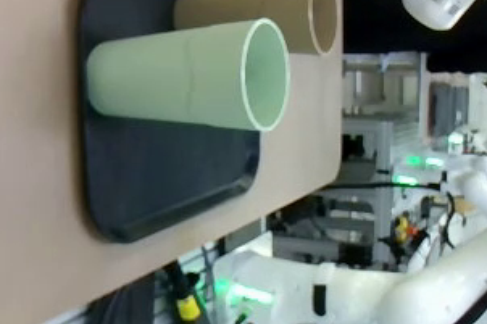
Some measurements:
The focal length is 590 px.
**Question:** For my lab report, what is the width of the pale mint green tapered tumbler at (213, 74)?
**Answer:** 72 mm

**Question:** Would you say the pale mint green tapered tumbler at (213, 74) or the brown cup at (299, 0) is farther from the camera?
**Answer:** The brown cup

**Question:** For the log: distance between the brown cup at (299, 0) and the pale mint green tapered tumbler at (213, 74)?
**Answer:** 164 mm

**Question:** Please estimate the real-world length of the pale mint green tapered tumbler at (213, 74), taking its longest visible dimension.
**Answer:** 171 mm

